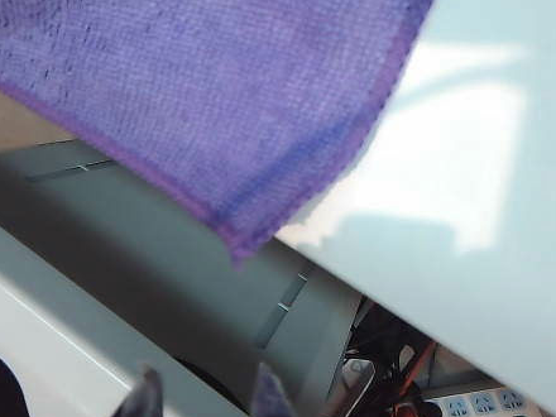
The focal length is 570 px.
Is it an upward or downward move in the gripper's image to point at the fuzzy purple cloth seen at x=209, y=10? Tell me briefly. Shift up.
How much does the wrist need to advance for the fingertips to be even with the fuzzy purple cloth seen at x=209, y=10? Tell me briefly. Something like 7.8 centimetres.
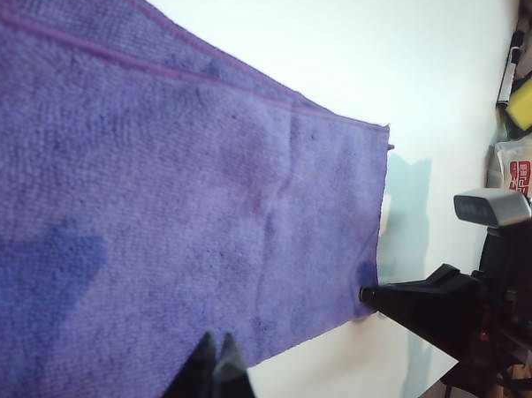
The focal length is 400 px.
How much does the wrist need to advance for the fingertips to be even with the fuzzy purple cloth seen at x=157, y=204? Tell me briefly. Something like 6.0 centimetres.
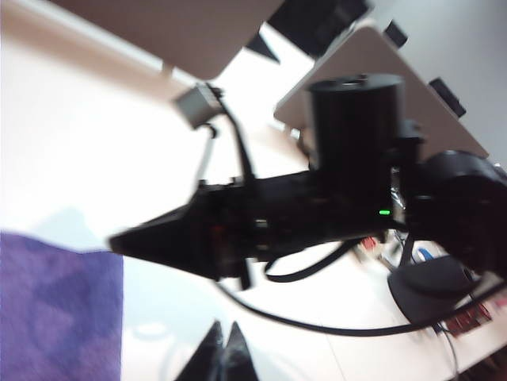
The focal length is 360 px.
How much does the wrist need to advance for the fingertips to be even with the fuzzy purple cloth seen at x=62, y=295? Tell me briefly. Something like 18.5 centimetres.
